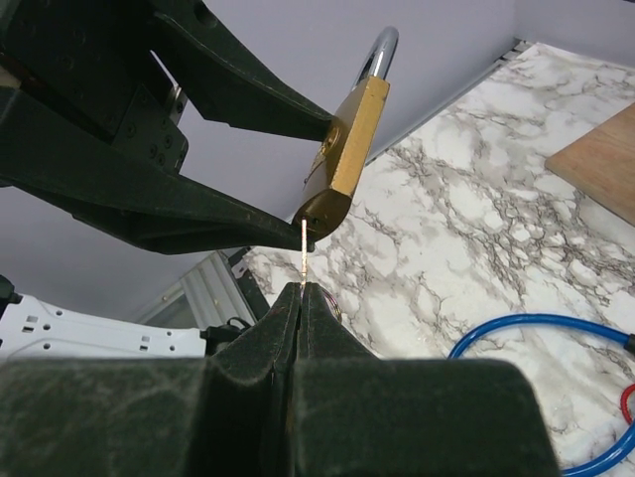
How far is point column 160, row 321 from where the picture was taken? Use centimeters. No need to be exact. Leave out the unit.

71

As seen in the photo, which lies farther from the camera: point column 70, row 229 or point column 392, row 134?

point column 392, row 134

What is the distance between the camera and point column 372, row 243? Use centimeters. No need to be exact. Leave out the unit.

63

Depth comparison between point column 317, row 332 and point column 113, row 40: which is farther?

point column 113, row 40

